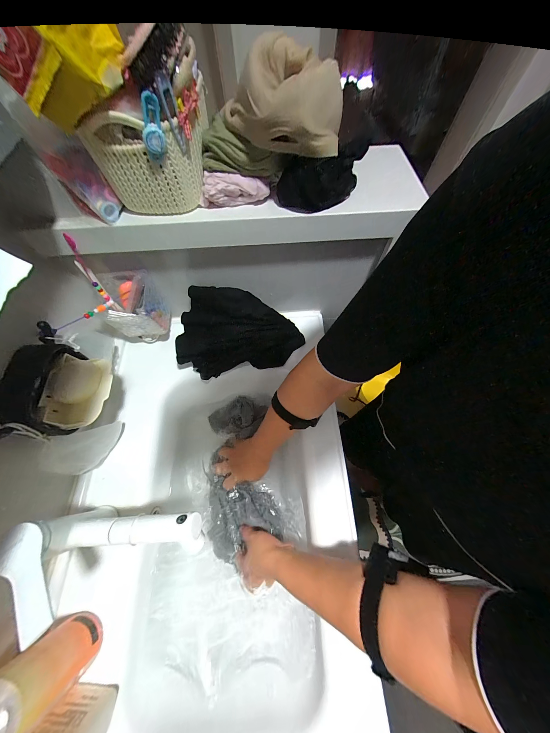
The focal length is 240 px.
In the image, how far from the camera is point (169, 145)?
0.274 metres

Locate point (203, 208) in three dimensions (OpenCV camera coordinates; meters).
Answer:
(-0.107, -0.238, 0.354)

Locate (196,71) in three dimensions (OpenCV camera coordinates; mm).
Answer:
(-106, -397, 317)

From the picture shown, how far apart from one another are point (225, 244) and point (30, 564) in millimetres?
450

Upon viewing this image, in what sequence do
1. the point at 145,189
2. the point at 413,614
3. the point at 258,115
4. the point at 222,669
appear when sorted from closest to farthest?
the point at 413,614
the point at 258,115
the point at 145,189
the point at 222,669

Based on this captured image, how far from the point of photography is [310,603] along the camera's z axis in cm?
28.8

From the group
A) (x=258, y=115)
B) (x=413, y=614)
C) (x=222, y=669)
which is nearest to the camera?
(x=413, y=614)

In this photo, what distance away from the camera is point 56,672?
26.5 centimetres

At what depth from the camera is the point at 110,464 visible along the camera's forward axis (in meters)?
0.445

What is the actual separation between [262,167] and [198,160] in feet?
0.287

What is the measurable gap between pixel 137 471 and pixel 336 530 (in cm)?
38.4

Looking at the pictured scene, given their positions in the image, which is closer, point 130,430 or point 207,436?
point 130,430

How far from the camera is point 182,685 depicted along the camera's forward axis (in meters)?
0.362

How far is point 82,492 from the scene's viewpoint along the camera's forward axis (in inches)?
16.07

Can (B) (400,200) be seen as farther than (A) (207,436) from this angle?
No

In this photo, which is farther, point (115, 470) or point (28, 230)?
point (115, 470)

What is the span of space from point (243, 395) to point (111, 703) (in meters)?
0.465

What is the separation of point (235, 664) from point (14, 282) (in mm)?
583

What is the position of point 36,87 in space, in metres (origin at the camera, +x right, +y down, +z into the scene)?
(-0.213, -0.250, 0.211)

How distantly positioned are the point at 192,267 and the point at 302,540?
531mm

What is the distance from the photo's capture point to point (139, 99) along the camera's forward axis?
0.245 meters

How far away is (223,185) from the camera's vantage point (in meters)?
0.329

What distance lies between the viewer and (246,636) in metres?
0.394
